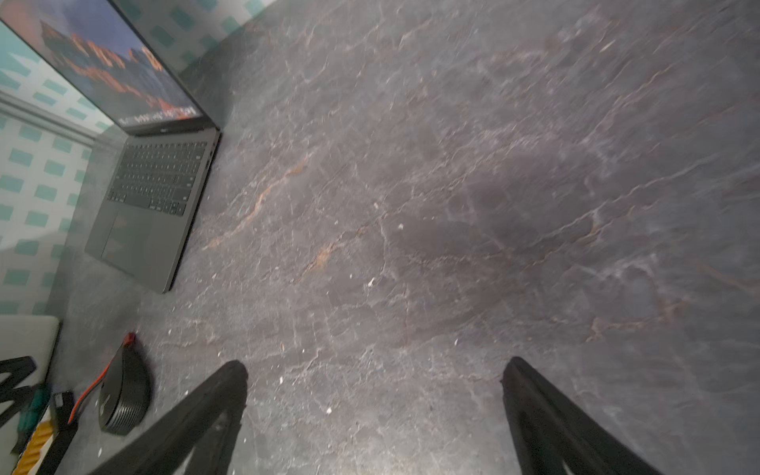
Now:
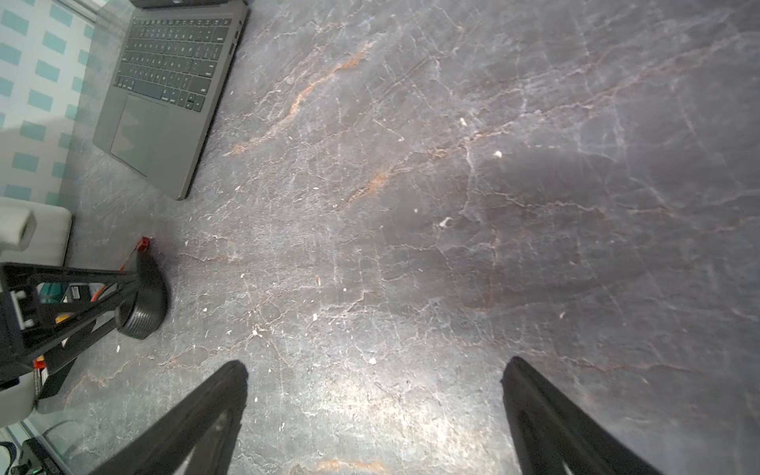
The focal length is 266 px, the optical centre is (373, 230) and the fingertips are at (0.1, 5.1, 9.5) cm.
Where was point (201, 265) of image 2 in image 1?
[183, 350]
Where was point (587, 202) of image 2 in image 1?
[459, 254]
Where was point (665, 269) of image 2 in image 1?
[511, 295]
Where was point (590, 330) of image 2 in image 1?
[475, 350]
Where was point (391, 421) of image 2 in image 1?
[347, 463]
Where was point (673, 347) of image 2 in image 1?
[525, 353]
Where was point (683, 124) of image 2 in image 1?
[504, 195]
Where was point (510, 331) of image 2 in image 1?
[424, 362]
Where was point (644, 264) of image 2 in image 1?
[499, 294]
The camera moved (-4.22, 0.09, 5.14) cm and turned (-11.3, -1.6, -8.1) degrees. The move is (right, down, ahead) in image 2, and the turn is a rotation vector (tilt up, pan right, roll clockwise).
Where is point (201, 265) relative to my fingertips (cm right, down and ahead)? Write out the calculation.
In image 1: (183, 350)
Lens distortion: small
Without the rotation = (183, 350) rotated by (11.3, 1.6, 8.1) degrees = (194, 265)
Disparity in x = 194 - 201 = -7 px, too small to triangulate
Estimated depth ≈ 26.8 cm
Right of the camera ≈ -17.4 cm
Down from the camera ≈ 3.3 cm
From the fingertips = (right, down, depth) - fingertips = (-17.4, 3.3, 26.8) - (0.1, 5.1, 9.5) = (-17.5, -1.8, 17.3) cm
Between the fingers? no
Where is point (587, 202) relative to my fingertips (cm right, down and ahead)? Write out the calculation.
In image 1: (459, 254)
Lens distortion: small
Without the rotation = (459, 254) rotated by (11.3, 1.6, 8.1) degrees = (466, 214)
Disparity in x = 466 - 587 = -121 px
Pixels from centre = 466 - 373 = 93 px
Depth = (focal length × move right - pixels from centre × move ahead) / disparity = (266 × (-4.22) - 93 × 5.14) / (-121) = (-1122.52 - 478.02) / (-121) = -1600.54 / (-121) = 13.2 cm
Right of the camera = (x - centre x) × depth / focal length = (587 - 373) × 13.2 / 266 = 10.6 cm
Down from the camera = (y - centre y) × depth / focal length = (202 - 230) × 13.2 / 266 = -1.4 cm
From the fingertips = (right, down, depth) - fingertips = (10.6, -1.4, 13.2) - (0.1, 5.1, 9.5) = (10.5, -6.5, 3.7) cm
Between the fingers? no
